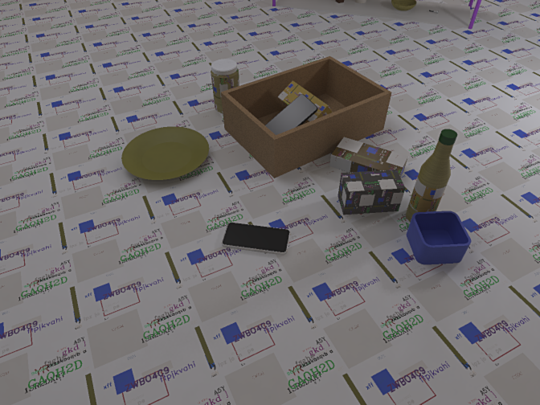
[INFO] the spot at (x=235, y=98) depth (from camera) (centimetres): 113.7
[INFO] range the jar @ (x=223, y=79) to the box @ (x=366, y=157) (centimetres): 46.0
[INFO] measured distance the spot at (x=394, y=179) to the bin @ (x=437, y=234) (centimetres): 15.2
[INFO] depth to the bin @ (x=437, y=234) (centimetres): 90.6
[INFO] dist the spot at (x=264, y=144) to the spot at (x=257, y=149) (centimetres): 5.3
